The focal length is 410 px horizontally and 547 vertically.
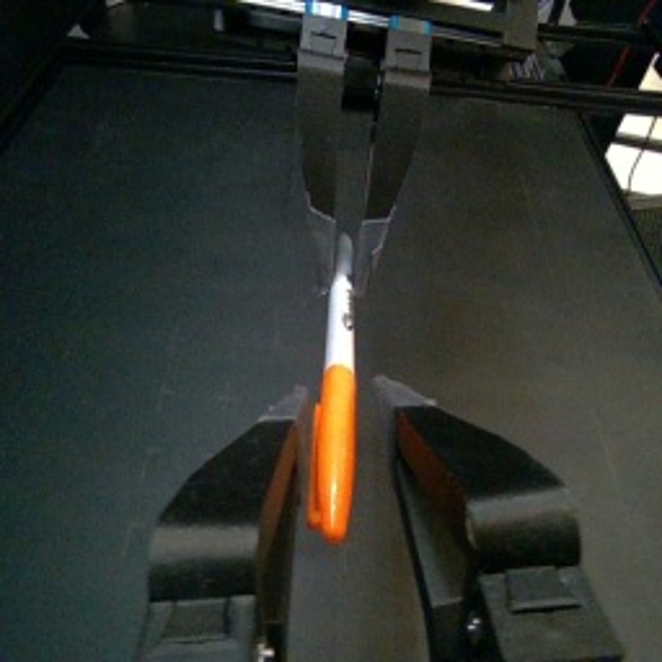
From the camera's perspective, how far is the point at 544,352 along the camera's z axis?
366mm

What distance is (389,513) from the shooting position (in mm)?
291

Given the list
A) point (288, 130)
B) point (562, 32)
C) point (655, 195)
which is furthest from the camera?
point (655, 195)

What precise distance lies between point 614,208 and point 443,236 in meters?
0.22

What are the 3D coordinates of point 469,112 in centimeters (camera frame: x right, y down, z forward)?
(18.9, -22.9, 55.0)

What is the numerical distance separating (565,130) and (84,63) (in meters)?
0.67

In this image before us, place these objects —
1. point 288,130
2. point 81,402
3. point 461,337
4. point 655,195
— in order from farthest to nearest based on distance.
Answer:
point 655,195 → point 288,130 → point 461,337 → point 81,402

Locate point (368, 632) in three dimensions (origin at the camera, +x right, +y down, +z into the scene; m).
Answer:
(0.024, 0.141, 0.255)

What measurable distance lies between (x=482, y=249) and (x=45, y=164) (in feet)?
1.60

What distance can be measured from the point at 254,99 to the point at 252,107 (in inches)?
0.59

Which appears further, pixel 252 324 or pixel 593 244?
pixel 593 244

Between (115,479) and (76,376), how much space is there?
0.275 ft

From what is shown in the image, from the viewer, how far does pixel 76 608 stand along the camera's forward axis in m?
0.25

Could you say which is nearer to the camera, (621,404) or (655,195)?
(621,404)

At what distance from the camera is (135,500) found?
0.28 m

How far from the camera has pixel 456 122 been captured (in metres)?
0.54

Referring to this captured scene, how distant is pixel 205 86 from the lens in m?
0.55

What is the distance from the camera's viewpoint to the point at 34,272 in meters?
0.38

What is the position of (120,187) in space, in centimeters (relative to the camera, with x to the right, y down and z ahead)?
(-23.0, -12.1, 44.0)

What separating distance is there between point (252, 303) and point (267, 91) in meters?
0.28

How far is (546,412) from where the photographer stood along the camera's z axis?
33.7cm

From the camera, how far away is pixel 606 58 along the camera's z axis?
0.74m
